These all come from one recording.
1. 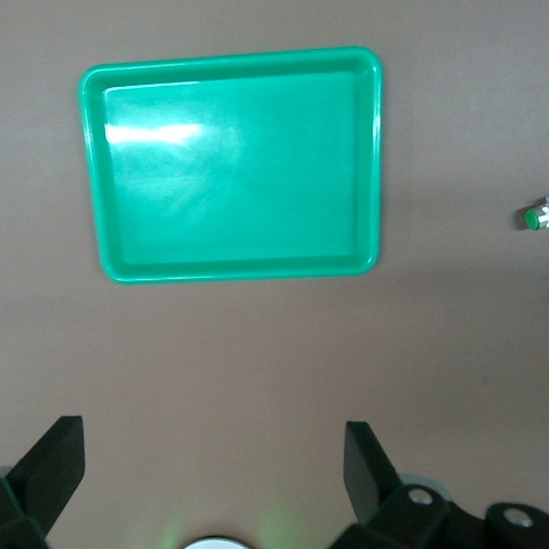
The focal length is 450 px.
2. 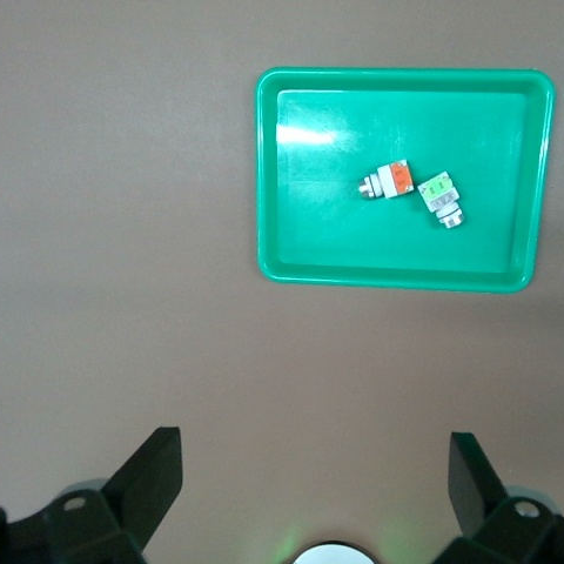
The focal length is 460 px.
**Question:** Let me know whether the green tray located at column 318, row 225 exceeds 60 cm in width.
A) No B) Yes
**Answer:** A) No

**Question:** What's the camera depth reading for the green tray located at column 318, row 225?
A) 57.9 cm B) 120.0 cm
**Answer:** A) 57.9 cm

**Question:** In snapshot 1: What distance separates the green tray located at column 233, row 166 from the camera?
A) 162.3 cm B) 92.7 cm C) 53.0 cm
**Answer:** C) 53.0 cm

